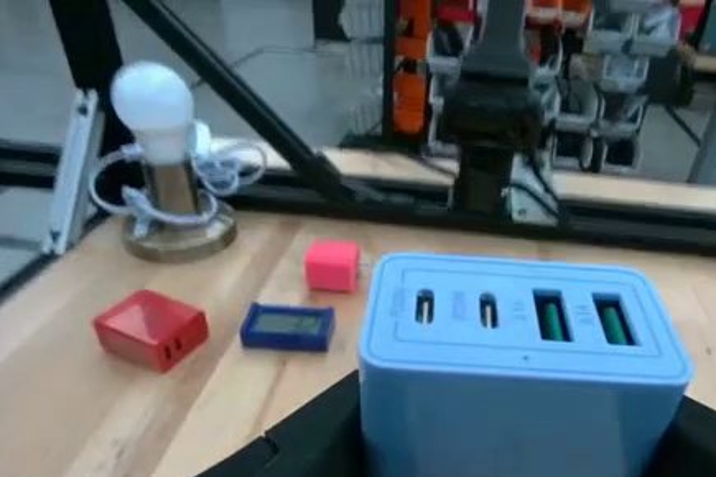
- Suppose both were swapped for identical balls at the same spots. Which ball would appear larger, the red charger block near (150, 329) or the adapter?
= the adapter
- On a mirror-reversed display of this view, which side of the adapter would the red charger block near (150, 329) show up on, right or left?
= right
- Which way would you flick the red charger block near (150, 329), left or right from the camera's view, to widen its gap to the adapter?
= left
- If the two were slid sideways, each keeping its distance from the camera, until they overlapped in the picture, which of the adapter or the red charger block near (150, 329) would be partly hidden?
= the red charger block
